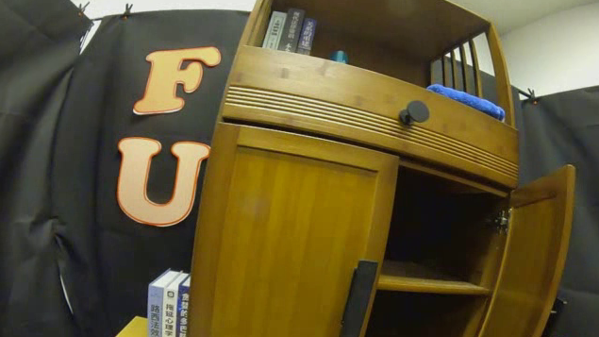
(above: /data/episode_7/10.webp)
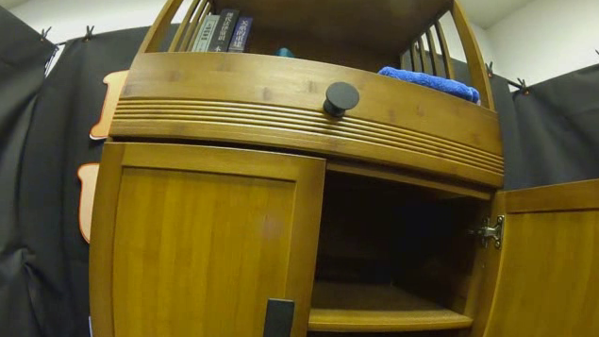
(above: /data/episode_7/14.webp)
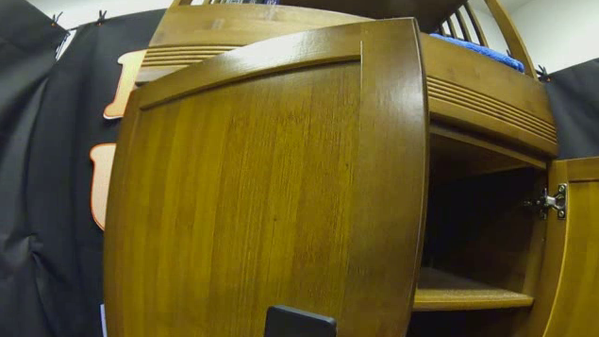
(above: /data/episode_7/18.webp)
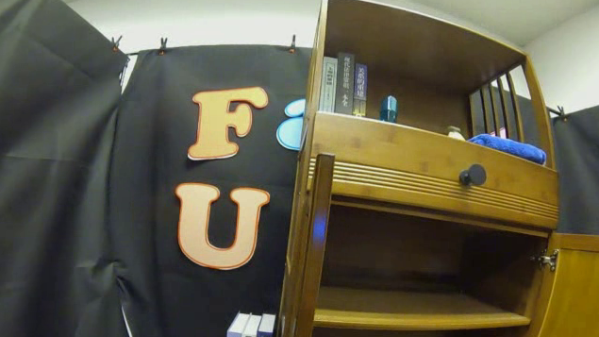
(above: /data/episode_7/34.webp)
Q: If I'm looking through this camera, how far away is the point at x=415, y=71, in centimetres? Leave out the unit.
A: 88.3
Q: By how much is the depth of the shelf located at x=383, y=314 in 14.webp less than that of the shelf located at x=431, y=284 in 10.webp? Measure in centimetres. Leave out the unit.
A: 9.1
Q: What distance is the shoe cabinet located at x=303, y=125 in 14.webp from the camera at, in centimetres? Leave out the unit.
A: 36.5
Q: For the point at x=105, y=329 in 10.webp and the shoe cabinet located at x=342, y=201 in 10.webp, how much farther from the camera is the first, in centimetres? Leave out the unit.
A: 38.2
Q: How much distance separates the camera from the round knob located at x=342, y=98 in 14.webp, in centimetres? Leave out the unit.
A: 34.0
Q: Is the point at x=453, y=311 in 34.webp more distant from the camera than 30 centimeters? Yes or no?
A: Yes
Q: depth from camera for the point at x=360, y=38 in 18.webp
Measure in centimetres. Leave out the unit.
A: 16.1
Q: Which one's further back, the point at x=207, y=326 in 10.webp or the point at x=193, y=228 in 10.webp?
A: point at x=193, y=228 in 10.webp
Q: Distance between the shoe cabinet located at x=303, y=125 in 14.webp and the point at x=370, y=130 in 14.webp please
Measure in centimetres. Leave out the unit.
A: 8.4
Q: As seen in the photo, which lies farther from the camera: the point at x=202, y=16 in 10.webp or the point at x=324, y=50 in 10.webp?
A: point at x=202, y=16 in 10.webp
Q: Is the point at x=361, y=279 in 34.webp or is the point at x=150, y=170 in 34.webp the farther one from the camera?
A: point at x=150, y=170 in 34.webp
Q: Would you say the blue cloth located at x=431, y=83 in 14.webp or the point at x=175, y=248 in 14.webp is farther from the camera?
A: blue cloth located at x=431, y=83 in 14.webp
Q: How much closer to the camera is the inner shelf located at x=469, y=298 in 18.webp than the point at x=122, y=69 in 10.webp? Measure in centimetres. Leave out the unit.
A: 62.3
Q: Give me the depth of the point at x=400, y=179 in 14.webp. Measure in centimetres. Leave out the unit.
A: 38.0
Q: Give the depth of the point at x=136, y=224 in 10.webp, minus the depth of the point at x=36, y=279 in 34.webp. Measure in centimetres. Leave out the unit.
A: 34.9
